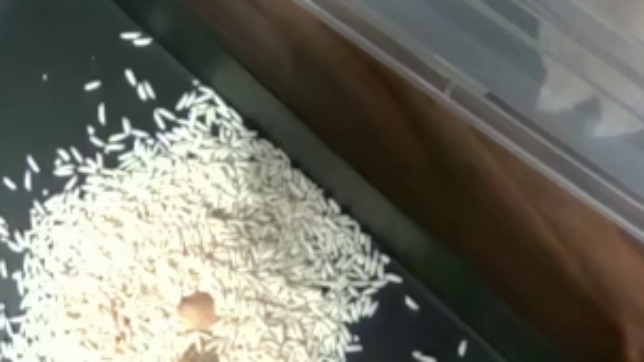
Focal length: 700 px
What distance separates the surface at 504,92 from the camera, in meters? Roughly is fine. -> 0.25 meters
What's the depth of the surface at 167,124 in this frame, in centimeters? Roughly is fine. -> 24 centimeters
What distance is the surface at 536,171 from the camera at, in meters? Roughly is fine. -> 0.26 meters
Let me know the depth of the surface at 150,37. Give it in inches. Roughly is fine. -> 9 inches
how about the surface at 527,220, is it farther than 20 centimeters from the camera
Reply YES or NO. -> YES
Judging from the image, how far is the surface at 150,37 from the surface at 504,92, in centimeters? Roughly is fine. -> 12 centimeters
